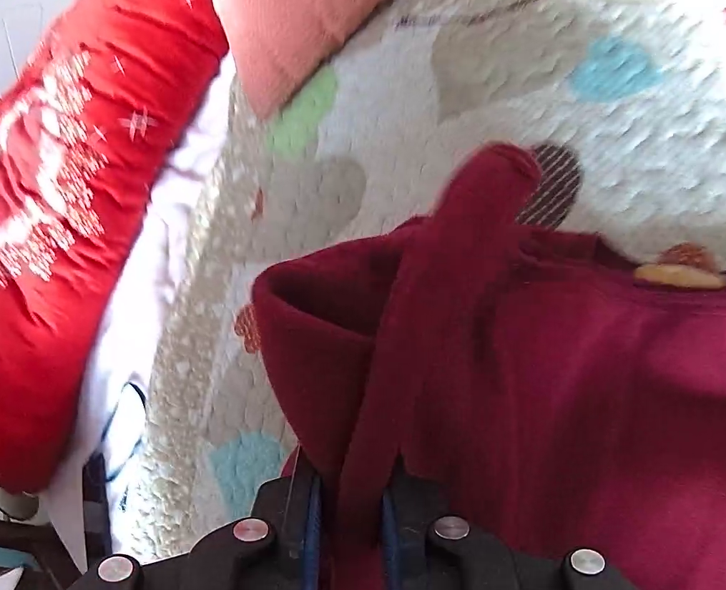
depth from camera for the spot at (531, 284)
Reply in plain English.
The distance from the camera to the spot at (531, 284) is 189 millimeters.
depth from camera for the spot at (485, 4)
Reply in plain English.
The distance from the camera to the spot at (485, 4) is 267 millimeters.
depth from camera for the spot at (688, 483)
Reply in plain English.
The distance from the camera to the spot at (688, 483) is 126 millimeters.
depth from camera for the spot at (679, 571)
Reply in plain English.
The distance from the camera to the spot at (679, 571) is 113 millimeters.
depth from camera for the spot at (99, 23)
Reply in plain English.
The distance from the camera to the spot at (99, 23) is 411 millimeters.
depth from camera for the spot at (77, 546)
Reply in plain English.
The distance from the camera to the spot at (77, 546) is 458 millimeters.
